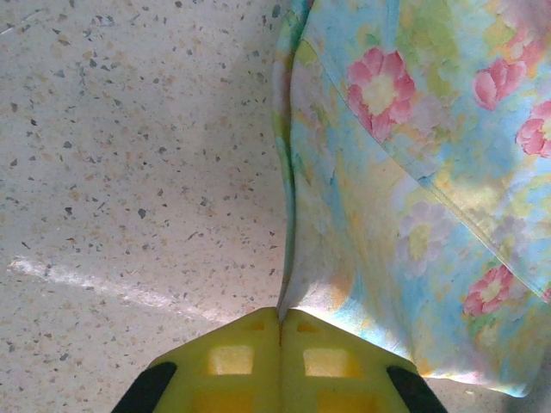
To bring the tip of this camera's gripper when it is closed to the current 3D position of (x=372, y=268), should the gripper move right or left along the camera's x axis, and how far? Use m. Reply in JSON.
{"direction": "right", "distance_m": 0.054}

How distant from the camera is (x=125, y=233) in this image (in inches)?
5.70

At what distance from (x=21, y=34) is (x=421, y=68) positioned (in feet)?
0.578

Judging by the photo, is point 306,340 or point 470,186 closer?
point 306,340

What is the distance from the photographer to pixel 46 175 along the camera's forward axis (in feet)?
0.419

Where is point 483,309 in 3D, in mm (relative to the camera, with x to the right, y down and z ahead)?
(161, 80, 257)

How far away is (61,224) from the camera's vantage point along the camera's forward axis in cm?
13.4

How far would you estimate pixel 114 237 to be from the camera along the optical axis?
143mm

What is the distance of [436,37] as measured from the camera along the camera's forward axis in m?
0.174

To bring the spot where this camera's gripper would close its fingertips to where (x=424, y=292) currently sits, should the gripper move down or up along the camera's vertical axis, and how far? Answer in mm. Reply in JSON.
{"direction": "down", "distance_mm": 24}

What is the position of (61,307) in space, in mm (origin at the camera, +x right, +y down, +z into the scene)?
(-92, 44, 143)

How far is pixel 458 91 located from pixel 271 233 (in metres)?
0.133

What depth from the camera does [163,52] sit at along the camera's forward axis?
0.432 ft

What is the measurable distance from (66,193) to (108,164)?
20 mm

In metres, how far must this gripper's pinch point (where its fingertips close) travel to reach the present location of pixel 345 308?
0.087

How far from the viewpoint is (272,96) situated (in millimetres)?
152

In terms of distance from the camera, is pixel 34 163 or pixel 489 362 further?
pixel 489 362

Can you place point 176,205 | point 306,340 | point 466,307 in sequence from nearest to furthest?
point 306,340, point 176,205, point 466,307

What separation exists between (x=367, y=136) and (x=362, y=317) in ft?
0.319

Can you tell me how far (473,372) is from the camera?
25.6 cm

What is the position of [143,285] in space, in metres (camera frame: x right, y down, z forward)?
(-0.061, 0.037, 0.154)

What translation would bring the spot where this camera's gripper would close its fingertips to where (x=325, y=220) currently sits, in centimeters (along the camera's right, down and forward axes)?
(2.3, -2.7, 6.6)

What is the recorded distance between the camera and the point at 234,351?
0.231 feet

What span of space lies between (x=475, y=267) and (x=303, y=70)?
18.8cm

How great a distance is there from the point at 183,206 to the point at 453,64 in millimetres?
163

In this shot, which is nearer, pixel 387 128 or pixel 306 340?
pixel 306 340

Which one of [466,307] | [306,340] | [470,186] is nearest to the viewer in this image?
[306,340]
